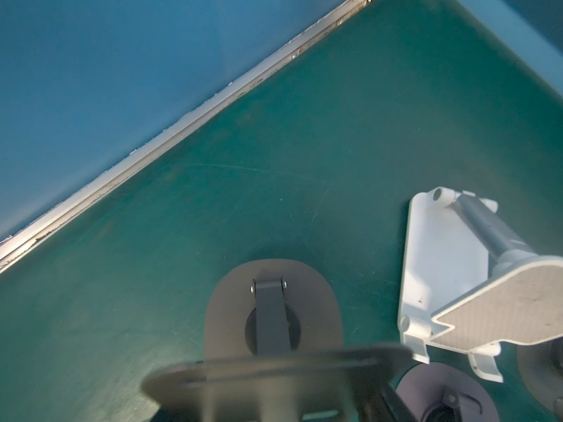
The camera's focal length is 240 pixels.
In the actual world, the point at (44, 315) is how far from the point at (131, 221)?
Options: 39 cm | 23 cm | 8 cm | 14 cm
8 cm
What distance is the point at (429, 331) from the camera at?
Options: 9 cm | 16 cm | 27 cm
16 cm
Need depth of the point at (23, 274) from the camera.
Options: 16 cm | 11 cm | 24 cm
16 cm
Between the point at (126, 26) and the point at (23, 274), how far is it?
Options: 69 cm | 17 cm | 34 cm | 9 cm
17 cm
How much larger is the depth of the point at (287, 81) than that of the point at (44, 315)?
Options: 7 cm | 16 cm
7 cm
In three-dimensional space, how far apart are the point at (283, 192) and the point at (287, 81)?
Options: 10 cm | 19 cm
10 cm
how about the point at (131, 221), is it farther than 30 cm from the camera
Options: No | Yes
No
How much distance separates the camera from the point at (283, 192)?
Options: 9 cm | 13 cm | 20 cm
20 cm
